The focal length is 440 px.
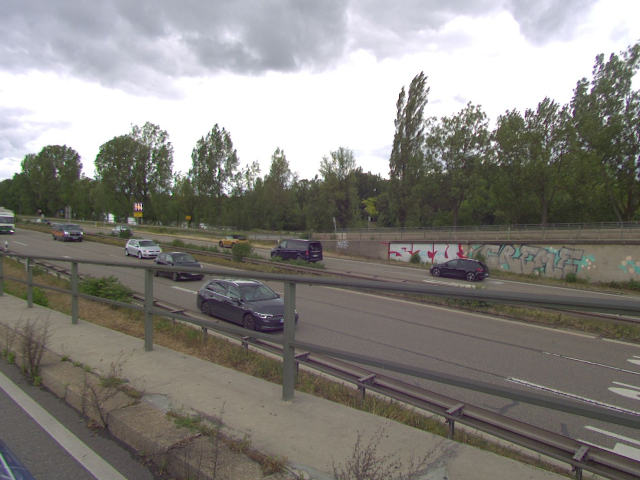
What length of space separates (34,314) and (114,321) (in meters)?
7.98

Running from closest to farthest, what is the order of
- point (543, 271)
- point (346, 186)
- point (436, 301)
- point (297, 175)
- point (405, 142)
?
point (436, 301)
point (543, 271)
point (405, 142)
point (346, 186)
point (297, 175)

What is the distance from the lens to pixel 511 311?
18.6m

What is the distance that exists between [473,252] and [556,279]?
6622 millimetres

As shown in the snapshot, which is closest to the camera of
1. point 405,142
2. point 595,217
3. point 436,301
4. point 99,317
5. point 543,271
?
point 99,317

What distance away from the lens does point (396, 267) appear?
37.7 meters

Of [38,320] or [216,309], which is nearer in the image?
[38,320]

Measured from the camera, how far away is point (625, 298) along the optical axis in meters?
24.7

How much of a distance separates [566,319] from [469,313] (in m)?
3.81

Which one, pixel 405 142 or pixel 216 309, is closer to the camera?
pixel 216 309

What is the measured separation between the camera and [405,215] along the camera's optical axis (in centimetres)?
5647

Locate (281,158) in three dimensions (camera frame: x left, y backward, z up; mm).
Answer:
(6327, -73871, 13111)

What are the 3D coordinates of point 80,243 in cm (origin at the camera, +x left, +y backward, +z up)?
(2677, -5182, -37)

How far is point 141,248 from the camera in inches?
1502

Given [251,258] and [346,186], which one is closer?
[251,258]

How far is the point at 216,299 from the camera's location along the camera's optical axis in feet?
53.5

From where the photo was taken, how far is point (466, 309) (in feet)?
64.0

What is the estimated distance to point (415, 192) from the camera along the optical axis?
48294 mm

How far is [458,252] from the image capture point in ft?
119

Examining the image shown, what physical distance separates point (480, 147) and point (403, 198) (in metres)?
14.2

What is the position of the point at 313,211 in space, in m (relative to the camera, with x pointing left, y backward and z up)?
(0.89, -68.73, 4.25)

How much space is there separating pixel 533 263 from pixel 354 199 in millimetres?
41778

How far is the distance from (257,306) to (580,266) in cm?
2437
